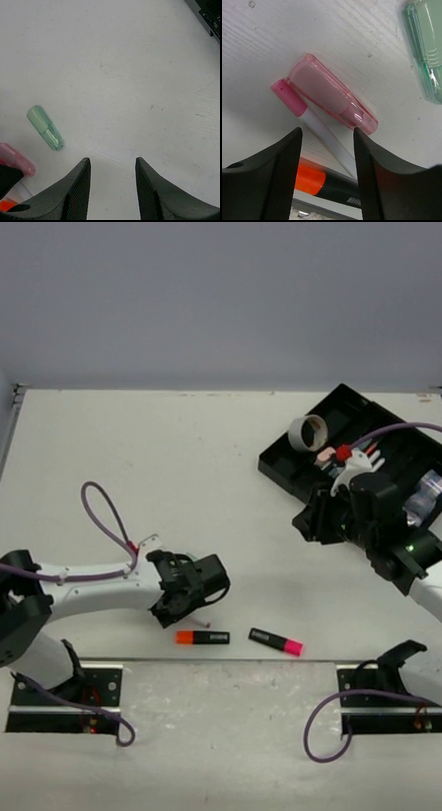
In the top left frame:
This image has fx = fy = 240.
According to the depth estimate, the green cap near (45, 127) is 37.3cm from the camera.
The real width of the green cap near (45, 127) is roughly 2.7cm.
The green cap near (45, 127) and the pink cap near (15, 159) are 7.6cm apart.
